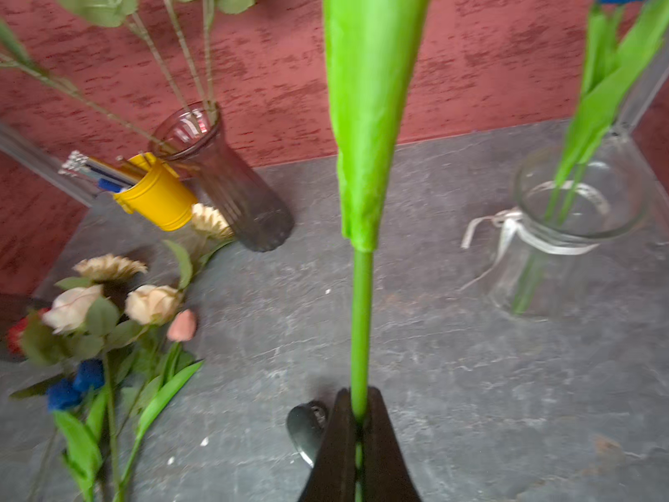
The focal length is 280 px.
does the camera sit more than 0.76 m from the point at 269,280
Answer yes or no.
No.

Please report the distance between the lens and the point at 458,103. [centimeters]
48.4

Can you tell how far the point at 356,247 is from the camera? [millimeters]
65

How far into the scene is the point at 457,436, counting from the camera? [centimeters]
30.3

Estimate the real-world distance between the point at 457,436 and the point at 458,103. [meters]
0.480

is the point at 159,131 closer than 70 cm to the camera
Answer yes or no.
Yes.

